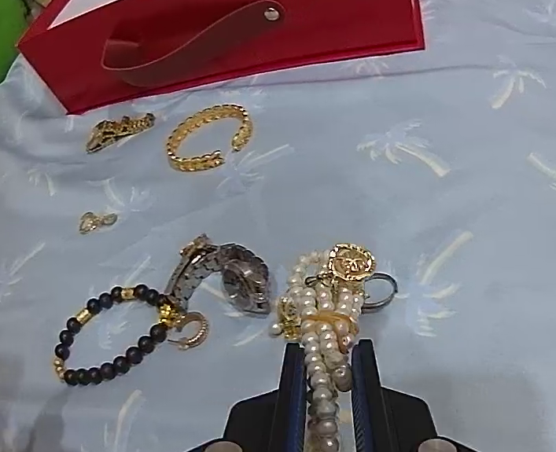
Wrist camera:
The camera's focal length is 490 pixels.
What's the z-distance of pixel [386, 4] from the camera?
Roughly 298 mm.
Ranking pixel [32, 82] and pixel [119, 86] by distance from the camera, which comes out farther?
Pixel [32, 82] is the more distant one.
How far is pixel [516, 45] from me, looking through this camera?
The depth is 297 mm.
